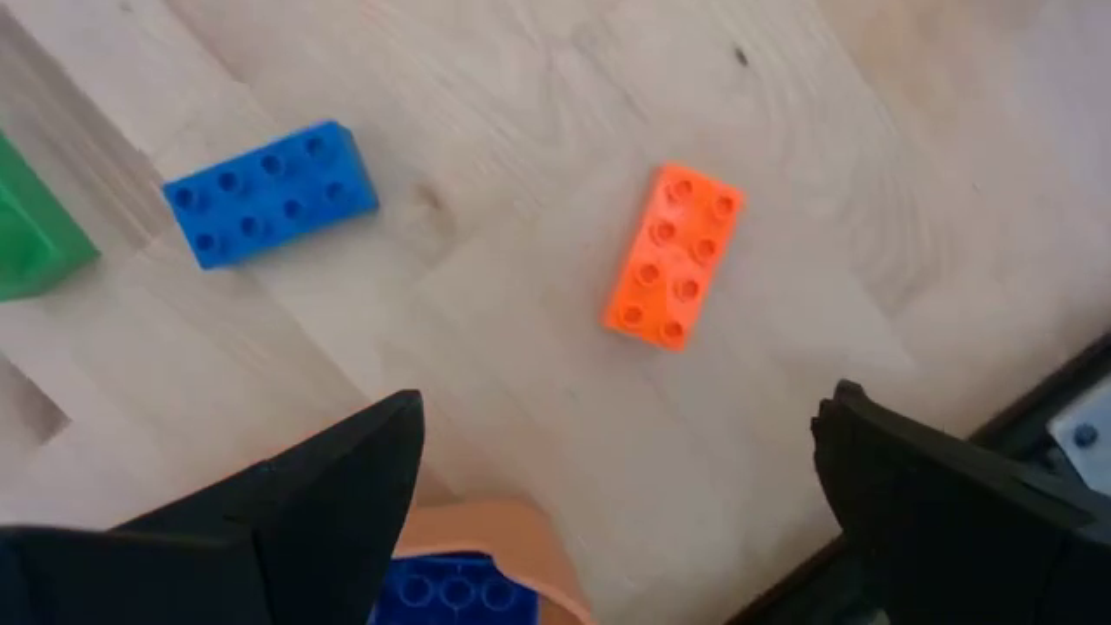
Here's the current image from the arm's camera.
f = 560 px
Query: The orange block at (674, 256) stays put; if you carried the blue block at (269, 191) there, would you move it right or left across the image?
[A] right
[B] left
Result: A
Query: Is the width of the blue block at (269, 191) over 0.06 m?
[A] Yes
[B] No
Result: B
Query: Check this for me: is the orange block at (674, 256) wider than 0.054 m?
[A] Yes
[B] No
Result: B
